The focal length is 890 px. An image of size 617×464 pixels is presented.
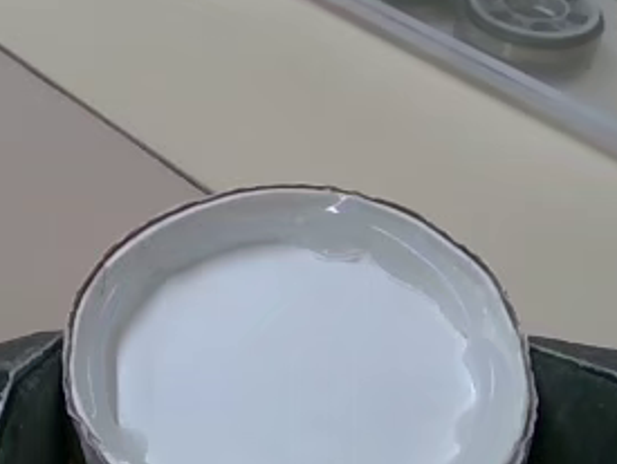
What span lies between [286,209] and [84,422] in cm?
3.9

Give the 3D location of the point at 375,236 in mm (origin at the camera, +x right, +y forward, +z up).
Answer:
(8, 110, -1)

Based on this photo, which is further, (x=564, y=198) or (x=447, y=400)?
(x=564, y=198)

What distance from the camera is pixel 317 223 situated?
0.11m

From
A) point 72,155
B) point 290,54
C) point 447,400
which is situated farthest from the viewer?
point 290,54

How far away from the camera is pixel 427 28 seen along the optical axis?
328mm

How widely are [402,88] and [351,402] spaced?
0.24 meters

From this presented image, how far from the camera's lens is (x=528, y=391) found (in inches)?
3.67

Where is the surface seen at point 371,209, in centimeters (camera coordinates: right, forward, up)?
(0.8, 11.2, 0.3)

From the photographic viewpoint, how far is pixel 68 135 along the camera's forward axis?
273mm

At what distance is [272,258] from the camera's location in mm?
108

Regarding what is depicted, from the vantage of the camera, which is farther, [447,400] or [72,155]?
[72,155]

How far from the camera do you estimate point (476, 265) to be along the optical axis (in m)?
0.11

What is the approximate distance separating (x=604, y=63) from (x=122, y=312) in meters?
0.23

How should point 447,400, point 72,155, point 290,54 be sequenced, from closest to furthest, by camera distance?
1. point 447,400
2. point 72,155
3. point 290,54

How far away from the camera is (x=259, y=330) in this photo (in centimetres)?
9.9

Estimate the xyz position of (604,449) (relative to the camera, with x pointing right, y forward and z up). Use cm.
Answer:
(2.8, 8.4, -2.0)

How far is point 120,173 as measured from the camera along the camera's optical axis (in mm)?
262

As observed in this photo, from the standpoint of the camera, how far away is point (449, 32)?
32.2 cm

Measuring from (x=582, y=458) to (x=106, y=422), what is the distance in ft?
0.16

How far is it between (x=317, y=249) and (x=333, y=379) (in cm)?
2.1
